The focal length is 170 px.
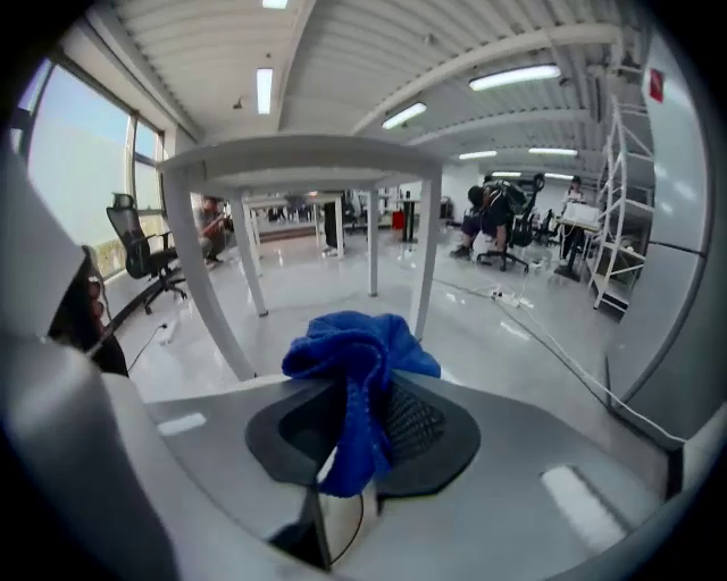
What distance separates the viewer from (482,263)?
182.7cm

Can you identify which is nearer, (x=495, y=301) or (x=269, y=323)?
(x=269, y=323)

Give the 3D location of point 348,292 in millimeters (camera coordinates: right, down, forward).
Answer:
(-144, 44, 1229)

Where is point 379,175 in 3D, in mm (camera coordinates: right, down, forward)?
(53, -503, 701)

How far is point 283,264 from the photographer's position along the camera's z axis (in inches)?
72.26

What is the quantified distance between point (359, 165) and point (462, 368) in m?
0.798

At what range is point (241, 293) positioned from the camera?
1.217 metres

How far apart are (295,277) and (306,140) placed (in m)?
1.325

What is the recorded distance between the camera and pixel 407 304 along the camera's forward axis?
107.0 centimetres

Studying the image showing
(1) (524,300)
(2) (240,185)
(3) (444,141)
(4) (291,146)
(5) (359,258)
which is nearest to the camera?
(4) (291,146)

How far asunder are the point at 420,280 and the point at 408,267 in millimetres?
1128

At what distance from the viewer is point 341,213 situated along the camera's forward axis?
174.3 centimetres

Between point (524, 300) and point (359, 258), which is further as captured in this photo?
point (359, 258)

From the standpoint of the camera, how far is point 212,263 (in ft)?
6.660

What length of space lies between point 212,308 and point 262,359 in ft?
1.229

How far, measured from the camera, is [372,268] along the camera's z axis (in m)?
1.067

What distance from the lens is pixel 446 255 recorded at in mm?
2105

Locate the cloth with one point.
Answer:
[358,346]
